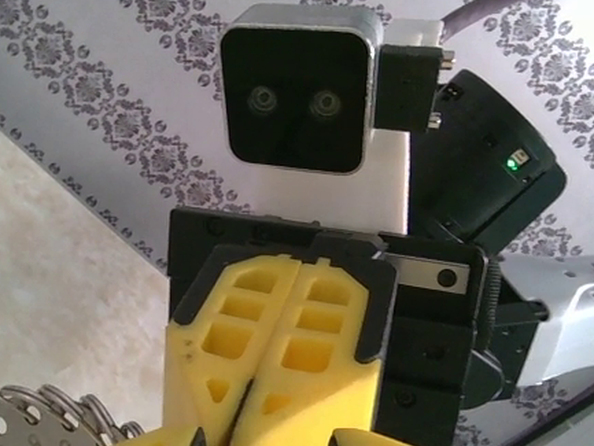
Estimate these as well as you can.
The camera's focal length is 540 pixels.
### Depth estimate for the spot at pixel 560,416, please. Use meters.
About 0.789 m.

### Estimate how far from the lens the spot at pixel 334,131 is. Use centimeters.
Estimated at 15.5 cm.

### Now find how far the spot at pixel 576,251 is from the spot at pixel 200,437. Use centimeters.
They're about 72.4 cm apart.

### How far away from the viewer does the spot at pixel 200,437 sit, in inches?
3.5 in.

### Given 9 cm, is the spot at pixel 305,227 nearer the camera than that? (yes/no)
No.

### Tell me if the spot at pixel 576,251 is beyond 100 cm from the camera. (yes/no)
No.

